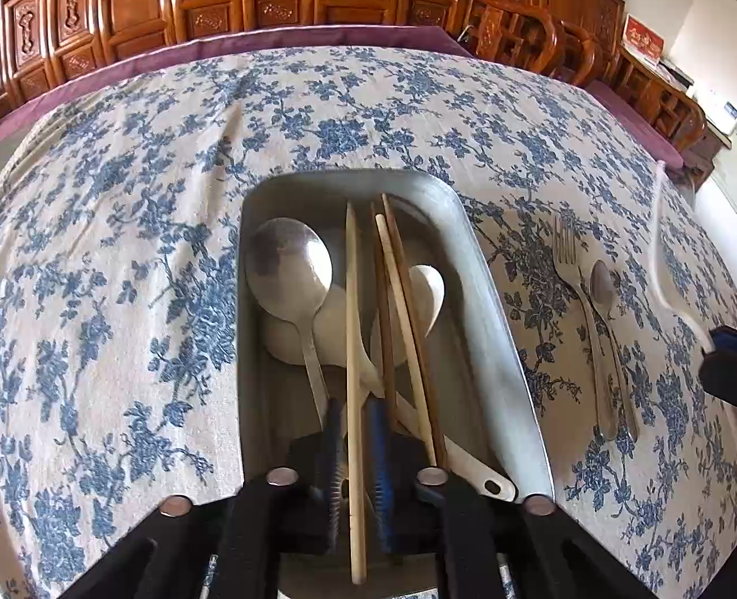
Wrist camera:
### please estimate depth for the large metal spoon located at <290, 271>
165 millimetres.

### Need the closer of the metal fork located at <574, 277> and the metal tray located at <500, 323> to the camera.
The metal tray.

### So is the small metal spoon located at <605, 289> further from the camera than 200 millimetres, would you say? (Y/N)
Y.

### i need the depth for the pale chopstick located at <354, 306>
155 millimetres.

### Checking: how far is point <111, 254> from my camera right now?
209 millimetres.

